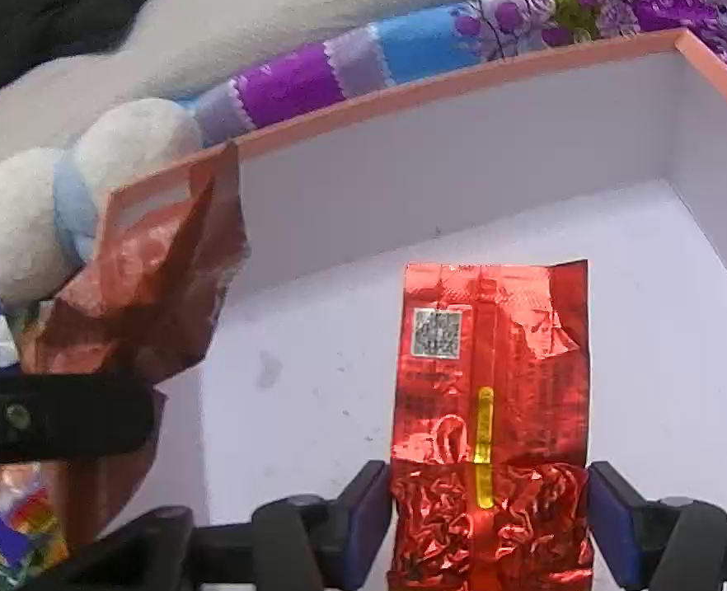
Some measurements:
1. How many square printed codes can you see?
I can see one square printed code.
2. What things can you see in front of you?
Foil packet, reddish wrapper, shallow box, patterned fabric, gripper
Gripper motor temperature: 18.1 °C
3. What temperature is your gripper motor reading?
My gripper motor is reading 18.1 °C.
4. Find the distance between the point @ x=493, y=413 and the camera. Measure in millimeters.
143 millimetres
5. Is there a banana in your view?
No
